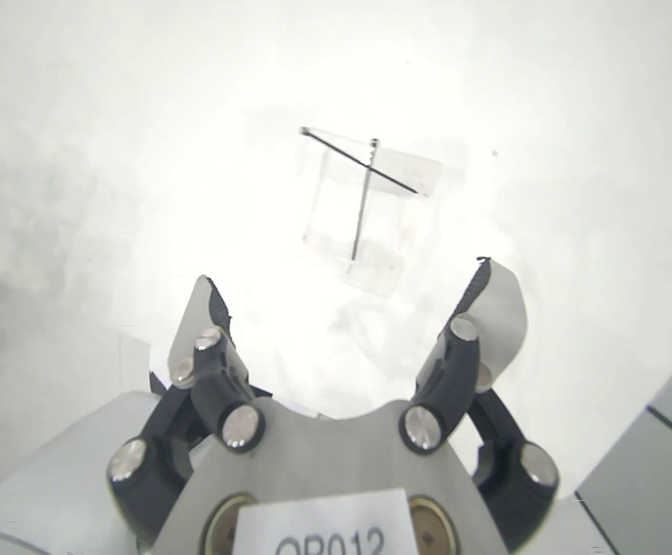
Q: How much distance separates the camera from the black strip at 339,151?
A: 193 millimetres
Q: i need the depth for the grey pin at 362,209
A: 204 millimetres
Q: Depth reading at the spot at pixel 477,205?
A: 188 millimetres
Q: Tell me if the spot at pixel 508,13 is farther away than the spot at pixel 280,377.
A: No
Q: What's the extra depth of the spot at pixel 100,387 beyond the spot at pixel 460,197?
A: 1322 millimetres
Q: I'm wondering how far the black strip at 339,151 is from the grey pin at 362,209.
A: 51 millimetres
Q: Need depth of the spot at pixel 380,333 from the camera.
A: 229 millimetres
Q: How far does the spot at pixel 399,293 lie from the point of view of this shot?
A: 216 millimetres
